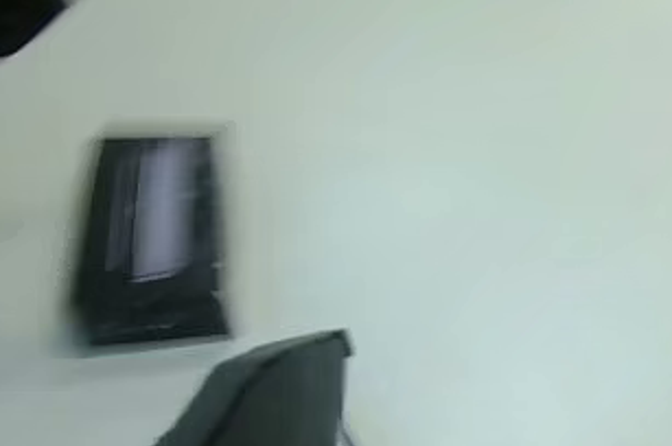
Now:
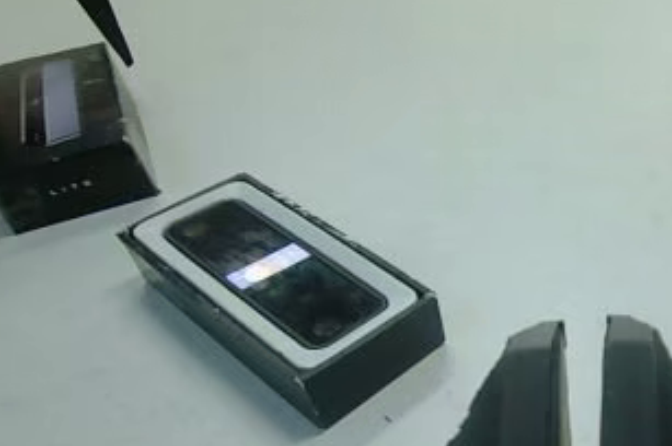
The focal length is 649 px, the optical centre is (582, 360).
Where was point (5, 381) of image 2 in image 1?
out of view
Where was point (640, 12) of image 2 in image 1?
out of view
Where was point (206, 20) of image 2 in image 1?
[352, 104]
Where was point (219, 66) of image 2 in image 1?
[346, 176]
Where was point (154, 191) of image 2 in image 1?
[226, 335]
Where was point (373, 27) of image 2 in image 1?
[507, 171]
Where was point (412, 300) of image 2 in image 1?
out of view
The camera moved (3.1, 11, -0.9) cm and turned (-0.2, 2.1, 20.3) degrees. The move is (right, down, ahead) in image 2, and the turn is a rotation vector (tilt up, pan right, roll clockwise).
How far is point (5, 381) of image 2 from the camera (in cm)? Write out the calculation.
Match in image 1: out of view, so can't triangulate
Depth: about 19.5 cm
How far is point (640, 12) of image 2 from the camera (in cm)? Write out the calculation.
Match in image 1: out of view, so can't triangulate
Depth: about 40.3 cm
